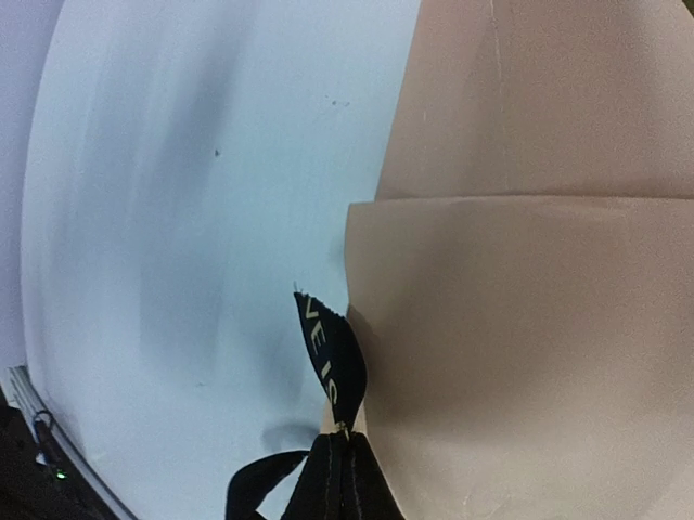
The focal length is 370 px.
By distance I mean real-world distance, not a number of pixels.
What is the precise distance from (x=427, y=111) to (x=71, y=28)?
375 mm

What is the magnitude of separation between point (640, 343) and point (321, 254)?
0.371ft

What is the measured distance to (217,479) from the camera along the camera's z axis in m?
0.187

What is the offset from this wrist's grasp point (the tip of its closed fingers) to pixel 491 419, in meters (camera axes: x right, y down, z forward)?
(0.047, 0.000, 0.012)

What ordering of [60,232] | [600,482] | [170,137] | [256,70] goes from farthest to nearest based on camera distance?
[60,232]
[170,137]
[256,70]
[600,482]

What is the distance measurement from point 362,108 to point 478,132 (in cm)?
4.3

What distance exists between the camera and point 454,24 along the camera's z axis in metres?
0.107

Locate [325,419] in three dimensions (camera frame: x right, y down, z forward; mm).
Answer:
(-5, 65, 144)

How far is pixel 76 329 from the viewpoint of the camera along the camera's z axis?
0.260 metres

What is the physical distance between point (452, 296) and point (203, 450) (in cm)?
17.1

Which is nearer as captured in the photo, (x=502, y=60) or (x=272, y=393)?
(x=502, y=60)

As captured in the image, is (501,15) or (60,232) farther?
(60,232)

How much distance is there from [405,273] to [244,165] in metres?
0.084

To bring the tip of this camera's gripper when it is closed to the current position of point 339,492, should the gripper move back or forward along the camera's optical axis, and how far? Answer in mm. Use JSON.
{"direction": "back", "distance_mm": 26}

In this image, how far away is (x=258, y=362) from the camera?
159 millimetres

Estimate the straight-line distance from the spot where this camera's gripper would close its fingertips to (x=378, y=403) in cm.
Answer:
3.5

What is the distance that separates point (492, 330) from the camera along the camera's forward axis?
104 mm

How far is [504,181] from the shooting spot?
4.01 inches

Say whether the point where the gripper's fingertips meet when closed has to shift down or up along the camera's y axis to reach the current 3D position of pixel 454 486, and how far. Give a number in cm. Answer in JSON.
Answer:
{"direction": "down", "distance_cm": 3.0}

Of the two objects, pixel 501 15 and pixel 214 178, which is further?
pixel 214 178

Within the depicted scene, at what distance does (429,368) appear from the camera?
116 mm

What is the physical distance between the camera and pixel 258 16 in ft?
0.474

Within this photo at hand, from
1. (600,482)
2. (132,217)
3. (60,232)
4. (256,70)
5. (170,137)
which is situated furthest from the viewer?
(60,232)

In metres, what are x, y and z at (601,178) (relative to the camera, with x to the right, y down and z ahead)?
(0.075, -0.024, 0.087)

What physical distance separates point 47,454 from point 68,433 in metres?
0.058

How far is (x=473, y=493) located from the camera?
0.110 metres

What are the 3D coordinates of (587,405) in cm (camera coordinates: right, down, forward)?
(7.5, 4.4, 9.1)
